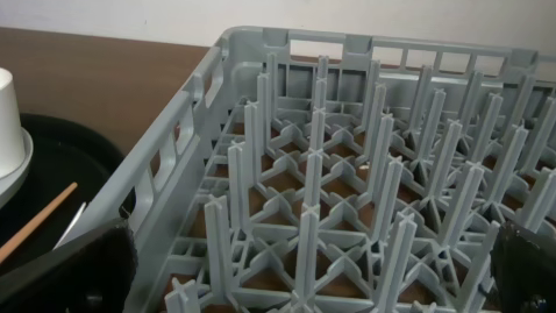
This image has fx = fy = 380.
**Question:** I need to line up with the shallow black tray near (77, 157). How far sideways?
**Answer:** It comes to 23.1 centimetres left.

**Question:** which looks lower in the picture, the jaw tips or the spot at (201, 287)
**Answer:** The spot at (201, 287) is lower in the picture.

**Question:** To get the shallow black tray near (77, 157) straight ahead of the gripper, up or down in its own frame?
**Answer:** You'd move down.

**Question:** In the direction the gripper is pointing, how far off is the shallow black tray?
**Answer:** About 23.6 centimetres along the axis.

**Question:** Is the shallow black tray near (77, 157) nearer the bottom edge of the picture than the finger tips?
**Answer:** No.

